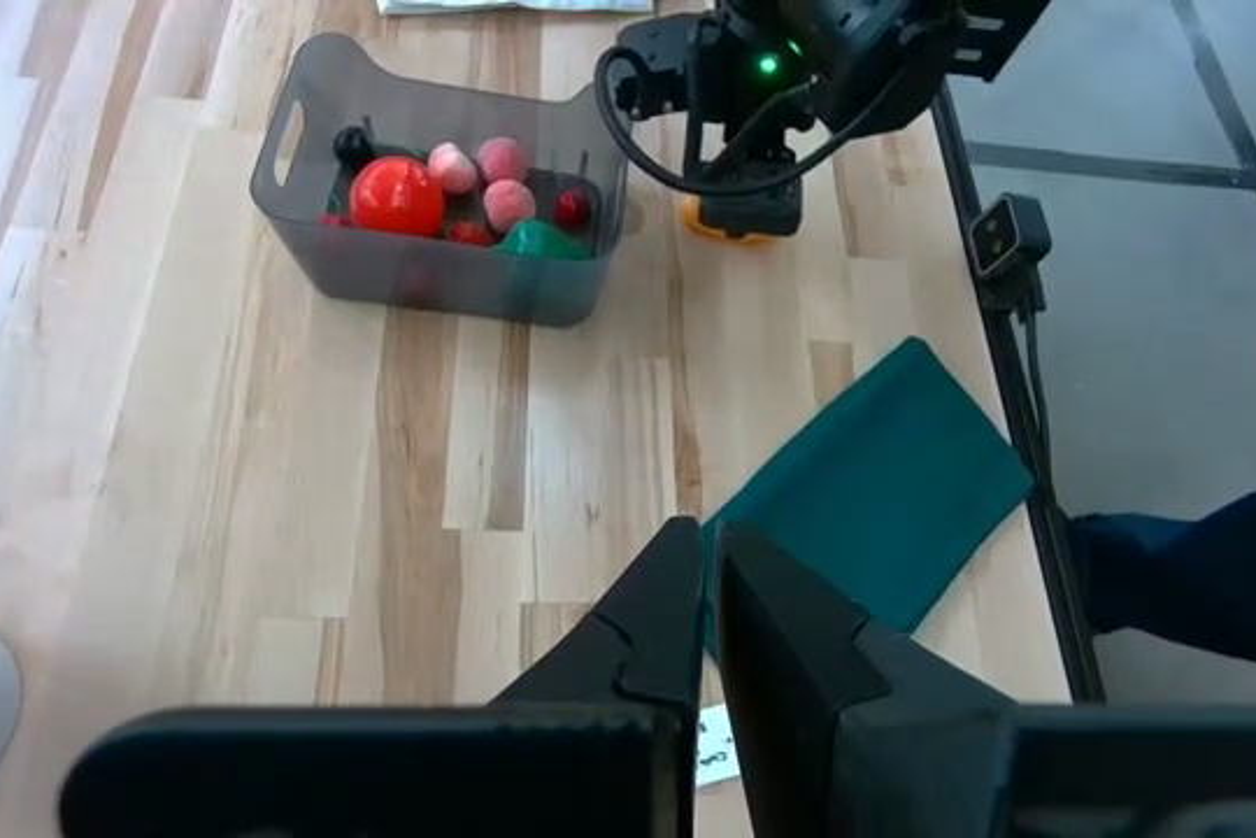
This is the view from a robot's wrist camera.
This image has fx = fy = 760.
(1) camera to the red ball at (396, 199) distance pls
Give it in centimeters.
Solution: Depth: 44.3 centimeters.
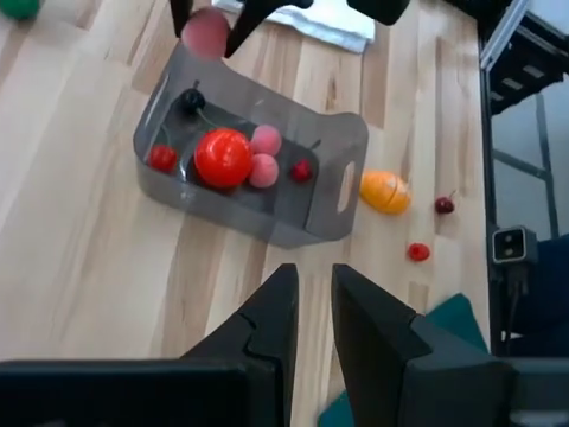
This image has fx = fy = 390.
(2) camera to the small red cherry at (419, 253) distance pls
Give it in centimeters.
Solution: Depth: 45.3 centimeters.
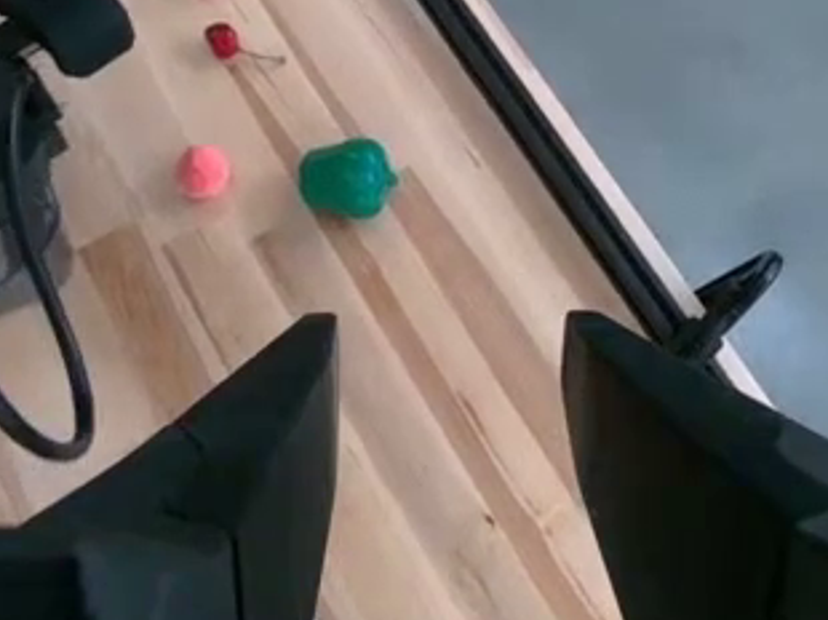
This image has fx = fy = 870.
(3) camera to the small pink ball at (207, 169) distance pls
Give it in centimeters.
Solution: Depth: 51.8 centimeters.
